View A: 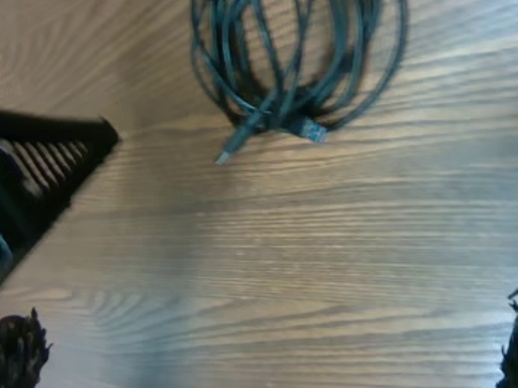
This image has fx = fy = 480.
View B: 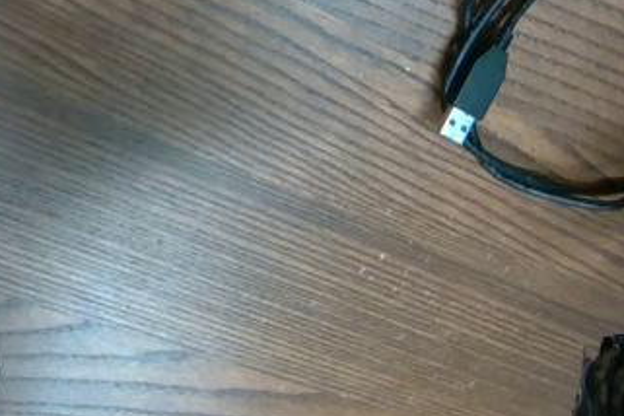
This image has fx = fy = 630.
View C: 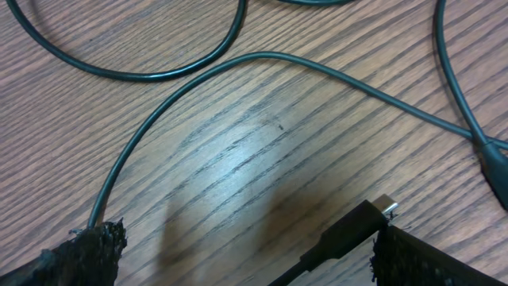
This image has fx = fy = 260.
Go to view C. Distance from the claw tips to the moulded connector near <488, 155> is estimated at 5.1 in.
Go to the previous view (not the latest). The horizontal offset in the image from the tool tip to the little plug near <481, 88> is 3.0 in right.
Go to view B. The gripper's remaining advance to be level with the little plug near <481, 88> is 6.6 in.
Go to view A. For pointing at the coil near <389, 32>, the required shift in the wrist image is up.
